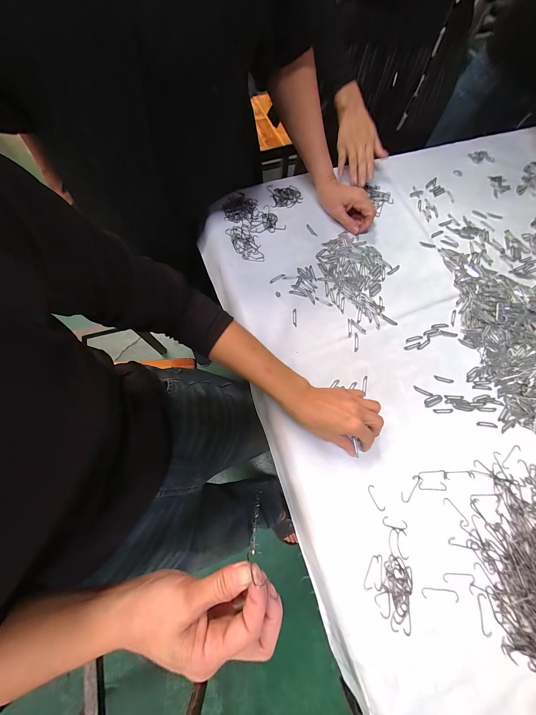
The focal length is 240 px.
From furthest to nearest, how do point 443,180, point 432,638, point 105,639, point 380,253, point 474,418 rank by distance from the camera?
point 443,180 → point 380,253 → point 474,418 → point 432,638 → point 105,639

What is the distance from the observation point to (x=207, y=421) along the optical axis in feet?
1.422

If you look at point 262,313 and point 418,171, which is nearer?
point 262,313

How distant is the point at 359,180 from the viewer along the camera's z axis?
48.7cm

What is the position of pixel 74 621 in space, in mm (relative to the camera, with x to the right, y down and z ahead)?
(-157, 214, 197)

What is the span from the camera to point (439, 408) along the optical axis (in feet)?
1.252

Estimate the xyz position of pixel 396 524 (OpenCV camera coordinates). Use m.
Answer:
(0.174, 0.226, 0.329)

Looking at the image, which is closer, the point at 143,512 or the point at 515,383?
the point at 143,512

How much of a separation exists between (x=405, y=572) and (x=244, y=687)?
1.077m

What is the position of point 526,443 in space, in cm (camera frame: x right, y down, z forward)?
(38.7, 12.8, 36.4)

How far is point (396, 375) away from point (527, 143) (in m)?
0.642

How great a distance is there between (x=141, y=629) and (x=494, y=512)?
1.417ft

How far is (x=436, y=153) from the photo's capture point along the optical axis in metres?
0.533

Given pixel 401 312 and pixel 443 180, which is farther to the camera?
pixel 443 180

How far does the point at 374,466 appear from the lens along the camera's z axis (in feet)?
1.159

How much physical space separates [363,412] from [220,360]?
7.72 inches

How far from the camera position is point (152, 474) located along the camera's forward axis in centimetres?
33.5

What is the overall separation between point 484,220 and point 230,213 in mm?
520

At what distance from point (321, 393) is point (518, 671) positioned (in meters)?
0.382

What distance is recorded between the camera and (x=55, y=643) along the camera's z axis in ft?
0.626

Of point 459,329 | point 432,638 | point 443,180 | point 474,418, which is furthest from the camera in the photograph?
point 443,180

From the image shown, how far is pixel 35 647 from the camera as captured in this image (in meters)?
0.191

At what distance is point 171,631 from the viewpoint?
0.175 m
